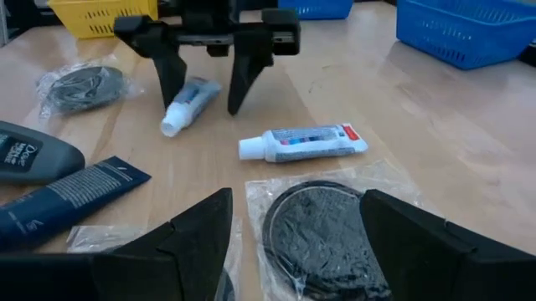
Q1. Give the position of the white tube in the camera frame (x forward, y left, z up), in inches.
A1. 9.9, 2.9, 1.9

